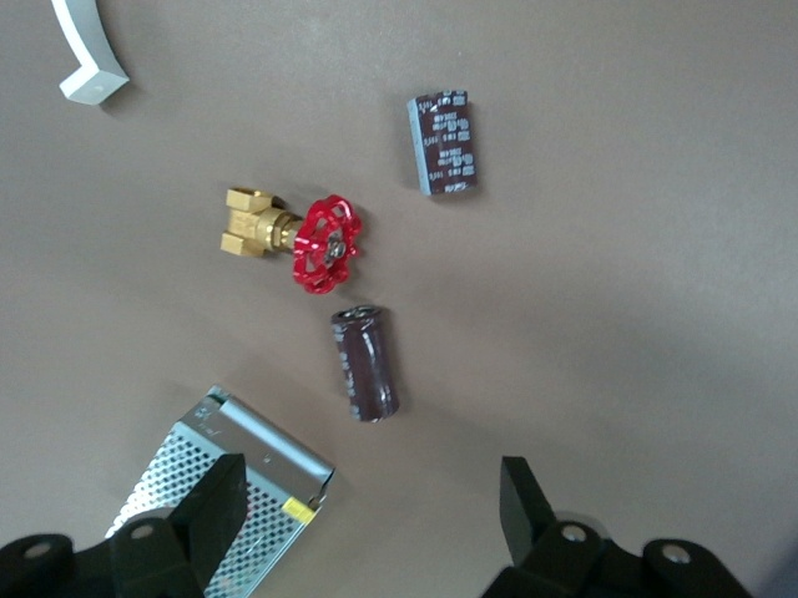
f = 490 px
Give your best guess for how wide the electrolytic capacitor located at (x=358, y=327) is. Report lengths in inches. Around 1.0 inches across.
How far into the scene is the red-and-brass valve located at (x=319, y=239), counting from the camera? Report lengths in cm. 23.6 centimetres from the camera.
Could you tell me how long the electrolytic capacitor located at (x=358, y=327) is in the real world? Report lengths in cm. It's 6.5 centimetres long.
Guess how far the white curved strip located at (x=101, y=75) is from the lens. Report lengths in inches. Estimated at 9.9 inches.
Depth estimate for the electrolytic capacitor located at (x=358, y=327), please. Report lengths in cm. 26.3 centimetres from the camera.
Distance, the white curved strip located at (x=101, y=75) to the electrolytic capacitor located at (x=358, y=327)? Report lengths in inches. Close to 7.4 inches.
